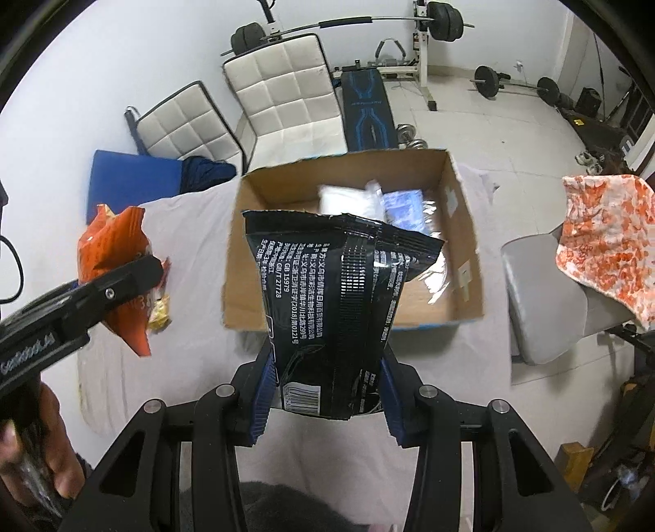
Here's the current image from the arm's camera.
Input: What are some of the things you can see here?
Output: Packets, a cardboard box, chairs, barbells
Input: In terms of distance from the camera, by what margin does the spot at (414, 223) exceed the spot at (290, 406)? (Unit: m) Digits only.
Output: 0.263
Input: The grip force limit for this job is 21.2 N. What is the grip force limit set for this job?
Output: The grip force limit is 21.2 N.
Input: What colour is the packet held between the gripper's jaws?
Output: Black
Input: Any idea how far the box at pixel (244, 286) is from the spot at (256, 126)? (Unit: m) Digits only.
Output: 0.929
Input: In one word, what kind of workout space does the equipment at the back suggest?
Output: Gym
